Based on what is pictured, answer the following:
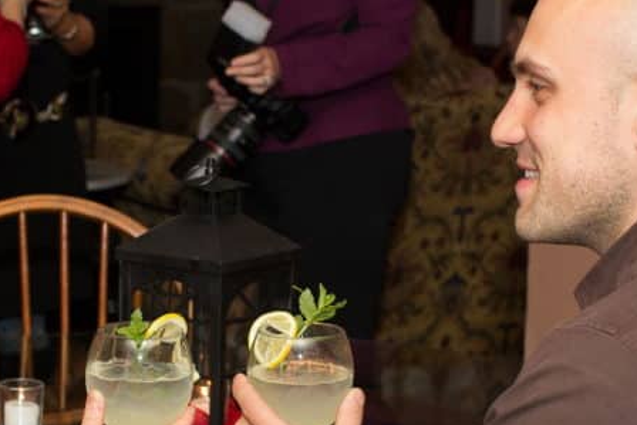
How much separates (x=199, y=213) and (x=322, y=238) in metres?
1.46

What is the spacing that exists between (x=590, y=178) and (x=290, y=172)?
190 cm

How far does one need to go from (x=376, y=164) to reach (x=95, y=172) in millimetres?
1248

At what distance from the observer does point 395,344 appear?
2628 mm

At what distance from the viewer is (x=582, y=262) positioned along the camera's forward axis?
3.23 m

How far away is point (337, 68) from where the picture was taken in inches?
126

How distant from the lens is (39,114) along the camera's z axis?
3.49 metres

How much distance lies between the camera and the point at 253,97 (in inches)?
127

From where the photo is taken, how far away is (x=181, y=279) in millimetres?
1834

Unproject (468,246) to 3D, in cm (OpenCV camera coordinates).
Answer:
(41, 9, 427)

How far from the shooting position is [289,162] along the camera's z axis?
330cm

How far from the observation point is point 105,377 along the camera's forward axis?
1.65 metres

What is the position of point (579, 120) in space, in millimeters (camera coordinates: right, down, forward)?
(235, -83, 1423)

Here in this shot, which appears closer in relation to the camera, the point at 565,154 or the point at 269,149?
the point at 565,154

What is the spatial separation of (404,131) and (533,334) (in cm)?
52

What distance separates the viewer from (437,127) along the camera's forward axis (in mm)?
4202

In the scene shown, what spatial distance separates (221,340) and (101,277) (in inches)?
38.8

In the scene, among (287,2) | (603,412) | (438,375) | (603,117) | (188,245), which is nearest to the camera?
(603,412)

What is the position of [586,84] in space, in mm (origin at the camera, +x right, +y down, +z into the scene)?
(240, -115, 1418)

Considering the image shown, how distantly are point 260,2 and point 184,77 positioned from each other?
175 inches

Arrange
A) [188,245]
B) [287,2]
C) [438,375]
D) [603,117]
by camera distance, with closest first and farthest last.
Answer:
[603,117] < [188,245] < [438,375] < [287,2]

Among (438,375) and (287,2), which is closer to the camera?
(438,375)

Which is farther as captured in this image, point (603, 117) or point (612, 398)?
point (603, 117)
